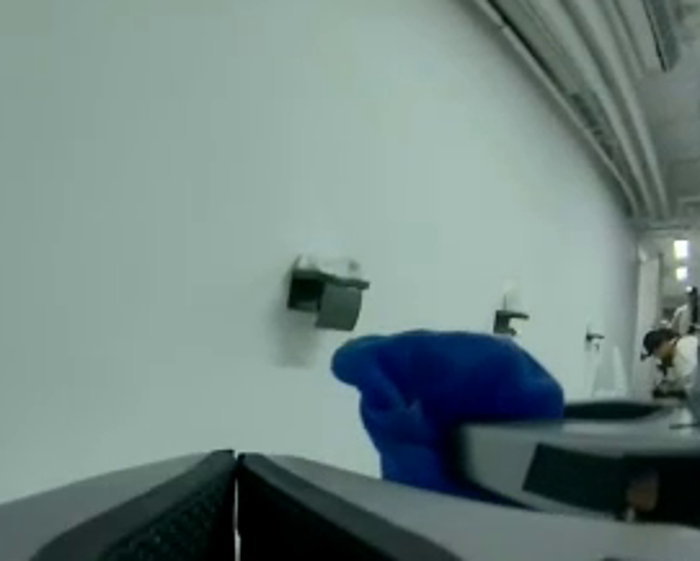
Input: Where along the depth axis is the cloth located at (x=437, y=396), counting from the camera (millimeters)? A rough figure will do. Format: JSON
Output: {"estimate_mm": 163}
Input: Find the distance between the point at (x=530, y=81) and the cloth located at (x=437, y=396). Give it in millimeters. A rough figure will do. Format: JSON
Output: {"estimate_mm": 2571}
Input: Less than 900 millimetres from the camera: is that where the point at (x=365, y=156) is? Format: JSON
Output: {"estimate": false}
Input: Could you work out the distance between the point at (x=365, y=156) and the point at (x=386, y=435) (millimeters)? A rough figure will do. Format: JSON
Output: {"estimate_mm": 1068}
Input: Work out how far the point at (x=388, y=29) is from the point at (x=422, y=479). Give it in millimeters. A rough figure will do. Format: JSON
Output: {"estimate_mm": 1428}
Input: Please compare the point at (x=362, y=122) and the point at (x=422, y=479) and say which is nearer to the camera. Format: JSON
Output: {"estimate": "point at (x=422, y=479)"}
